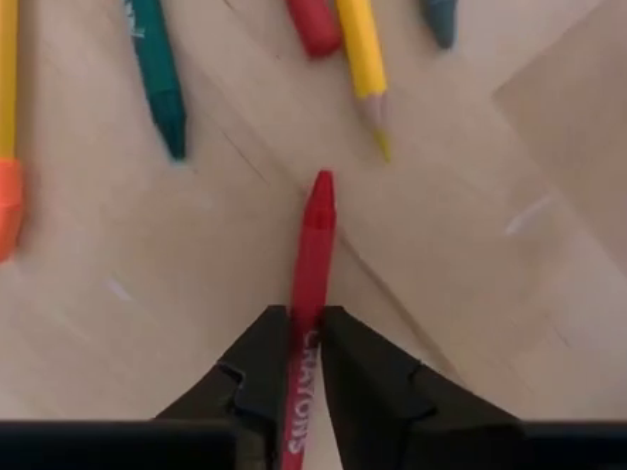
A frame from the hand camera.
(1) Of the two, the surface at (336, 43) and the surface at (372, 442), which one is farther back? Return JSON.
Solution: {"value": "surface at (336, 43)"}
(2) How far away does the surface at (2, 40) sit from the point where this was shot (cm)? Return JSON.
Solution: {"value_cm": 9.4}
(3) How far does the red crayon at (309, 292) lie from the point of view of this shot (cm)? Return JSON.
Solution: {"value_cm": 10.7}
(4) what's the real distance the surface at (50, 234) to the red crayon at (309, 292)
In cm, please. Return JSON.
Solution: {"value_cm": 6.4}
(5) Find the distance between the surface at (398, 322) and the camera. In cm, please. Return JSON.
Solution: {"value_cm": 11.5}
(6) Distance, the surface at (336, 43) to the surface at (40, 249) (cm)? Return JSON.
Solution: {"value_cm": 8.4}
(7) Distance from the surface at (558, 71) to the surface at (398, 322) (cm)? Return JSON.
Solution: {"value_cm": 6.8}
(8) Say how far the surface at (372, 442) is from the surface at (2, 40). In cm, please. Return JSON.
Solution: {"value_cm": 11.0}
